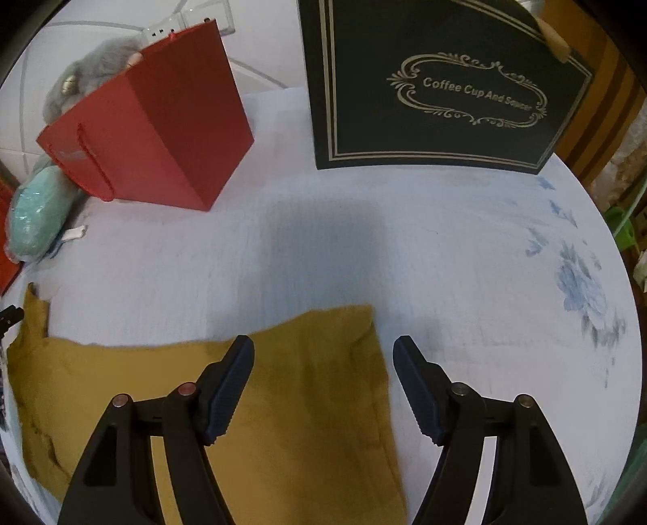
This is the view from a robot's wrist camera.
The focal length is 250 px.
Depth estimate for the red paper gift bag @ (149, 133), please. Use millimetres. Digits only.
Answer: 112
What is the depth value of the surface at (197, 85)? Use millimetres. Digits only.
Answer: 124
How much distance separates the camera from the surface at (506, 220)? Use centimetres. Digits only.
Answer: 18.0
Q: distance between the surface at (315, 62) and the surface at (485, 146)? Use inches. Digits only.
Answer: 6.7
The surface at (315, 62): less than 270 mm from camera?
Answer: yep
